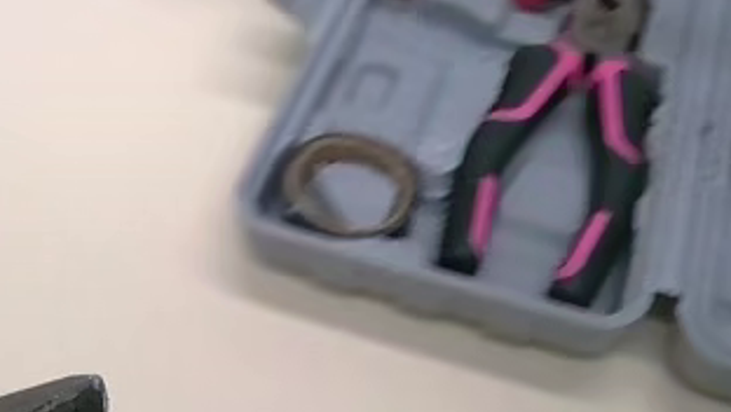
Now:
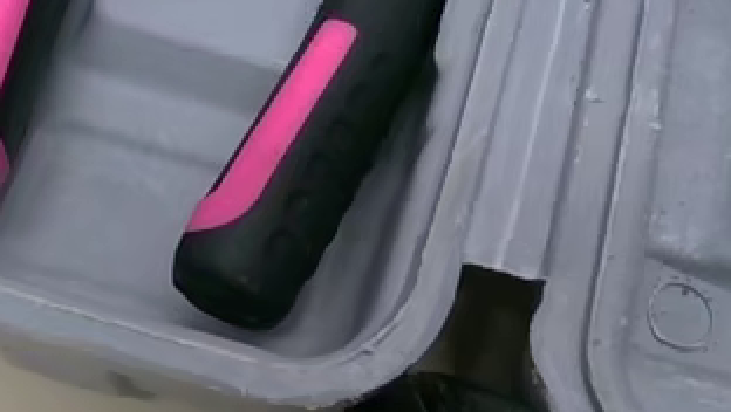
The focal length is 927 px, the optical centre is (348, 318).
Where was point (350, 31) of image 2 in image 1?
[609, 214]
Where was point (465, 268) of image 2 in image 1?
[653, 292]
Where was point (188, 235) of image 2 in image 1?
[555, 280]
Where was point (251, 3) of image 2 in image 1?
[558, 208]
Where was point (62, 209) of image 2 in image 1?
[493, 279]
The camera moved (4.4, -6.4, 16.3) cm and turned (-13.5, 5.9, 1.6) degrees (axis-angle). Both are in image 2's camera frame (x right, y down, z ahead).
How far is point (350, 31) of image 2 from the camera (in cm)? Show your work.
Match in image 1: (609, 214)
Lens distortion: small
Corrected for the turn = (609, 214) rotated by (13.5, -5.9, -1.6) degrees = (514, -19)
Parallax in x = 514 - 350 = 164 px
Pixels from centre = 514 - 348 = 166 px
Depth = (focal length × move right - pixels from centre × move ahead) / parallax = (927 × 4.4 - 166 × 16.3) / 164 = (4078.8 - 2705.8) / 164 = 1373 / 164 = 8.4 cm
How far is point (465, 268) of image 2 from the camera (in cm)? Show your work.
Match in image 1: (653, 292)
Lens distortion: small
Corrected for the turn = (653, 292) rotated by (13.5, -5.9, -1.6) degrees = (555, 64)
Parallax in y = 64 - 268 = -204 px
Pixels from centre = 64 - 318 = -254 px
Depth = (focal length × move down - pixels from centre × move ahead) / parallax = (927 × (-6.4) - (-254) × 16.3) / (-204) = (-5932.8 - (-4140.2)) / (-204) = -1792.6 / (-204) = 8.8 cm
